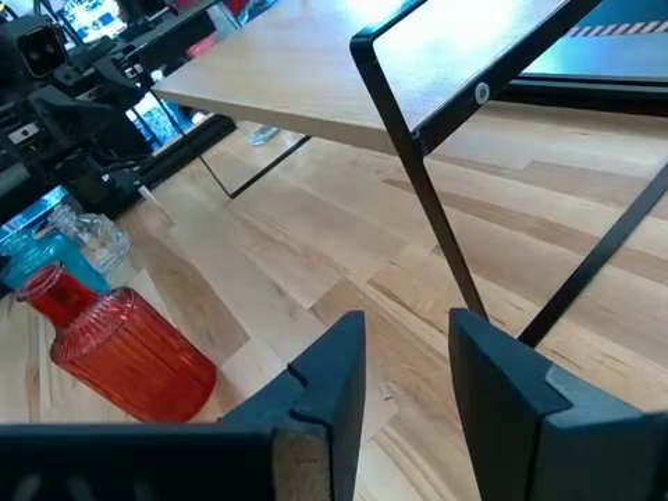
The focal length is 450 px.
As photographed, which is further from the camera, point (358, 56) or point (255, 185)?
point (255, 185)

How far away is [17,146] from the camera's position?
464mm

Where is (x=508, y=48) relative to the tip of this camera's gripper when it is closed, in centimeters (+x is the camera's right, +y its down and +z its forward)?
(4.9, -9.6, 5.9)

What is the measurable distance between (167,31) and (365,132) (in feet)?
3.452

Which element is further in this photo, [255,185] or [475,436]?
[255,185]

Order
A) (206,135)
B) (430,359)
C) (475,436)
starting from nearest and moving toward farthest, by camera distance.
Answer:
(475,436) < (430,359) < (206,135)

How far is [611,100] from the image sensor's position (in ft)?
1.124

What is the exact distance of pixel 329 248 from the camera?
0.385 metres

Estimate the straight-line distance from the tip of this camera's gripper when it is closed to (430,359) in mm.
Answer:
161

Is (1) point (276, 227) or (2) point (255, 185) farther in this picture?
(2) point (255, 185)

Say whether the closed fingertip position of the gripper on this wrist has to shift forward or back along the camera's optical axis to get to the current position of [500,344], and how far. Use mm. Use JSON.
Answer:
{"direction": "back", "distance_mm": 26}

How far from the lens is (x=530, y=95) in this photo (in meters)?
0.407

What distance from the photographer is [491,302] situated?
0.266 metres

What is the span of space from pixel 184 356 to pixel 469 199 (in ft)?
0.776

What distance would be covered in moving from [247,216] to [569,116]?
1.080ft

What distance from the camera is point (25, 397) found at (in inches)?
17.03

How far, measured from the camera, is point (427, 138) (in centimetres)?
15.4

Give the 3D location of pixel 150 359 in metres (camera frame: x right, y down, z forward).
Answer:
(-0.114, 0.068, 0.289)

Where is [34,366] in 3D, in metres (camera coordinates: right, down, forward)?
(-0.301, 0.117, 0.470)

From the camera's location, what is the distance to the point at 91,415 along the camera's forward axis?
36.8 cm

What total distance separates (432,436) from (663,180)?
0.216 meters

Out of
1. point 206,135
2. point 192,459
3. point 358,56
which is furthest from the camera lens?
point 206,135

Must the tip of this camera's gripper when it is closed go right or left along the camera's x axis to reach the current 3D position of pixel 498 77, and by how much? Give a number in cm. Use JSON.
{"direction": "right", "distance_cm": 4.4}

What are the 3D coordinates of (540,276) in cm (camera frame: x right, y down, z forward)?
(12.4, 1.5, 26.3)

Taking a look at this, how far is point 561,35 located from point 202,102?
0.807 ft

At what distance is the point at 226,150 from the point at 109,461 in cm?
68.8

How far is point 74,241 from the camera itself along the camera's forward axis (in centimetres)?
54.3
